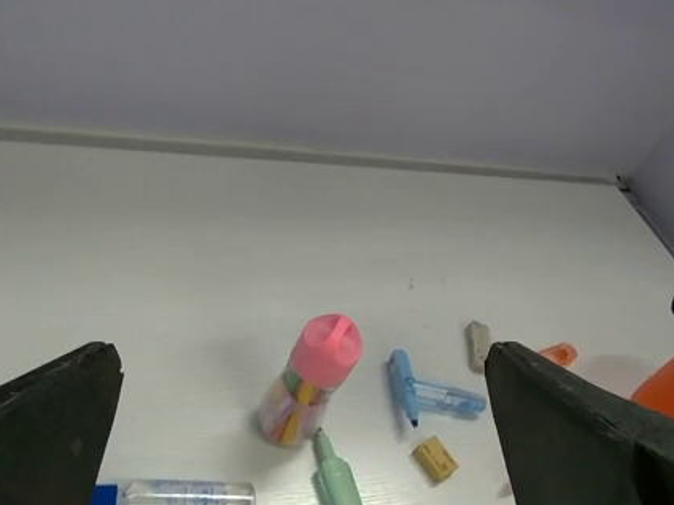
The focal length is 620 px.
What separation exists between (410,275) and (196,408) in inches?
11.07

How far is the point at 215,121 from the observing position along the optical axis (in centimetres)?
72.4

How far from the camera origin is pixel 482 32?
2.403ft

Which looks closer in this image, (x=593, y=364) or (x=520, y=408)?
(x=520, y=408)

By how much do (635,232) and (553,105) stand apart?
213 millimetres

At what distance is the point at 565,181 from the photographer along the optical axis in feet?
3.015

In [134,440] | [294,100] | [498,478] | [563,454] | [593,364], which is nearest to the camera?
[563,454]

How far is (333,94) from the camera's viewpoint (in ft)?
2.428

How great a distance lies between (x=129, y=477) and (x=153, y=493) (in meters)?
0.034

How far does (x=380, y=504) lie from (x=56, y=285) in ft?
1.027

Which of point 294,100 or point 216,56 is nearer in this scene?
point 216,56

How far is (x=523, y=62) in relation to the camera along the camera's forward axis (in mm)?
782

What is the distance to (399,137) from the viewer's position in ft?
2.683

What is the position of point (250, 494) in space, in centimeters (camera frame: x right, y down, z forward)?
(-5.9, 16.5, 41.2)

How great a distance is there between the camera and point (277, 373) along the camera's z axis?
51.5 centimetres

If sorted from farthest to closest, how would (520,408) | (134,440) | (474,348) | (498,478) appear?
(474,348) > (498,478) > (134,440) > (520,408)

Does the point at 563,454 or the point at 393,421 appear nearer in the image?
the point at 563,454

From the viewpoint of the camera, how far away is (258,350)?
526 mm

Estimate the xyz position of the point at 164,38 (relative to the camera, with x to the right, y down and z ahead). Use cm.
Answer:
(-17.4, -21.5, 63.4)

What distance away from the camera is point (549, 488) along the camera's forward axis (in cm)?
11.1

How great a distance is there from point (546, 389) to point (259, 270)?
0.489 metres

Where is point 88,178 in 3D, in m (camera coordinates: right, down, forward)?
(-0.239, -0.071, 0.597)

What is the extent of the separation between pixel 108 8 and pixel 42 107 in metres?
0.132
